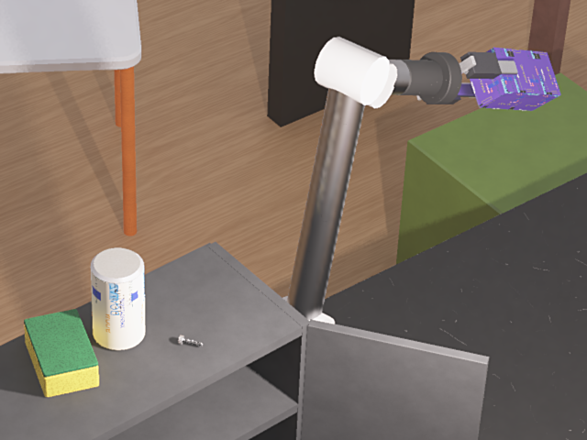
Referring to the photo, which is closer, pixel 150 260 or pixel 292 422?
pixel 292 422

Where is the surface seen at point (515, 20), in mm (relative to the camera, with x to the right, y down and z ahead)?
(543, -489, 4827)

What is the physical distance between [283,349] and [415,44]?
2218 millimetres

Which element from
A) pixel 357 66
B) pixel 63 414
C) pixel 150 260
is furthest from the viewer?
pixel 150 260

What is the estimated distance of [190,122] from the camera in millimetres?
4460

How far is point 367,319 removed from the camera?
3011mm

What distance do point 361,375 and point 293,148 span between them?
184.9 centimetres

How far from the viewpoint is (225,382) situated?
8.768 ft

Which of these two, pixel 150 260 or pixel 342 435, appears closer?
pixel 342 435

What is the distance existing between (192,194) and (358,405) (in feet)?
5.55

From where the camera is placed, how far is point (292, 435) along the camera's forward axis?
269.5 centimetres

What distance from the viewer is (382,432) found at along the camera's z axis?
264.4 cm

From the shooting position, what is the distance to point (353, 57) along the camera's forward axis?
8.488 ft

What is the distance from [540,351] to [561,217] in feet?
1.07

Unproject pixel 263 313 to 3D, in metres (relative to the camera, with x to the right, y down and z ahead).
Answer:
(-0.039, 0.122, 2.574)

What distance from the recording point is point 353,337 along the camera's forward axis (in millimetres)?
2551

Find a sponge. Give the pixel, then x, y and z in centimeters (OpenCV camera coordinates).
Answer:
(60, 353), at (-28.8, 16.5, 244.3)

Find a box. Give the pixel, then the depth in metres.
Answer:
[519,86], 3.010 metres

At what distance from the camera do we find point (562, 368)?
115.94 inches
